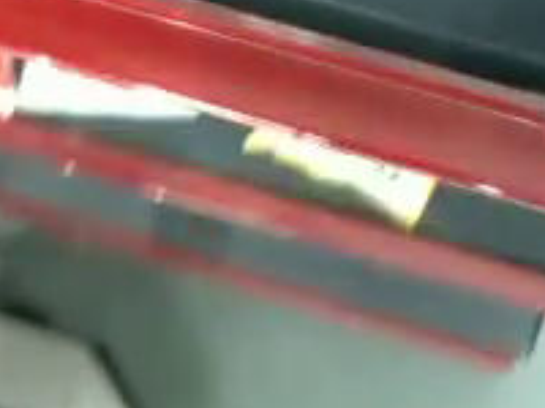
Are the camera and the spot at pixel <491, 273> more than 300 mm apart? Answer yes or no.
Yes

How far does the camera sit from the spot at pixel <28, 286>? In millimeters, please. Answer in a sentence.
In camera coordinates, the spot at pixel <28, 286> has a depth of 1156 mm.

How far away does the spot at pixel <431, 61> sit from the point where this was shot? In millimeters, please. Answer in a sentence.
The scene depth at the spot at pixel <431, 61> is 247 mm.

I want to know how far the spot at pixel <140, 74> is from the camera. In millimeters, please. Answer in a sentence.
From where the picture was taken, the spot at pixel <140, 74> is about 263 mm away.

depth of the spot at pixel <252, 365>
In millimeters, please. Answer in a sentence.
The distance from the camera to the spot at pixel <252, 365> comes out to 1188 mm.

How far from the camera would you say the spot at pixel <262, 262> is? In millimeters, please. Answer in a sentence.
The scene depth at the spot at pixel <262, 262> is 1087 mm.

